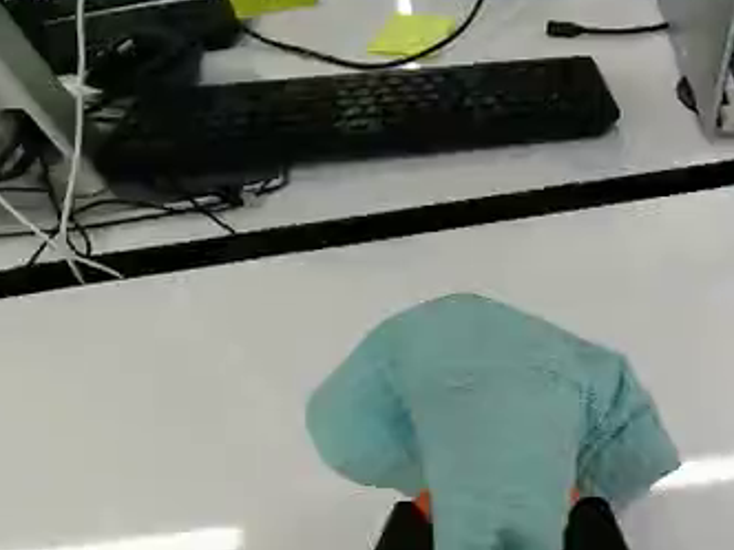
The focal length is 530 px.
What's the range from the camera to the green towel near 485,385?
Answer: Somewhere near 5.6 inches.
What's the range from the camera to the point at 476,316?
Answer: Somewhere near 6.3 inches.
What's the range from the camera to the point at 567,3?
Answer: Somewhere near 25.1 inches.
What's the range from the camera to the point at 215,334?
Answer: Somewhere near 15.7 inches.
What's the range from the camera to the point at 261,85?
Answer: Somewhere near 22.6 inches.
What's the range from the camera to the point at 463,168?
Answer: Somewhere near 18.4 inches.
